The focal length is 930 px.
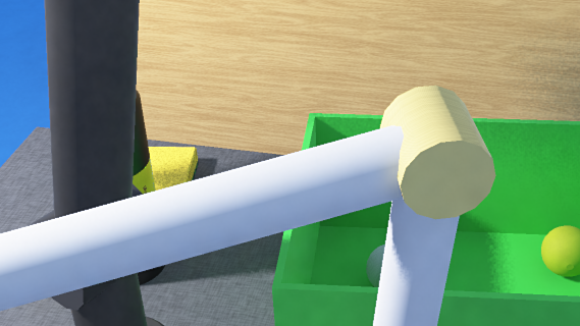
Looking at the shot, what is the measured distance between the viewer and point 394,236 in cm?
61.4

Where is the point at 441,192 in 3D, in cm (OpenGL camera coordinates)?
(9.3, -1.8, -56.7)

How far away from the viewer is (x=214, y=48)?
165.3 centimetres

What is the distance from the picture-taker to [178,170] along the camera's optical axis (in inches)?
49.71

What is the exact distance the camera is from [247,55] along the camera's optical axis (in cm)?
164.3

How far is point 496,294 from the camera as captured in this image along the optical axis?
0.84 m

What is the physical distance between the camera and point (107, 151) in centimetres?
77.7

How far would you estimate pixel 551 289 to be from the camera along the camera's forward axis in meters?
1.07

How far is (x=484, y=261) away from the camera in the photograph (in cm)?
111.9

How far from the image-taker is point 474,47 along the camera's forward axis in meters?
1.51
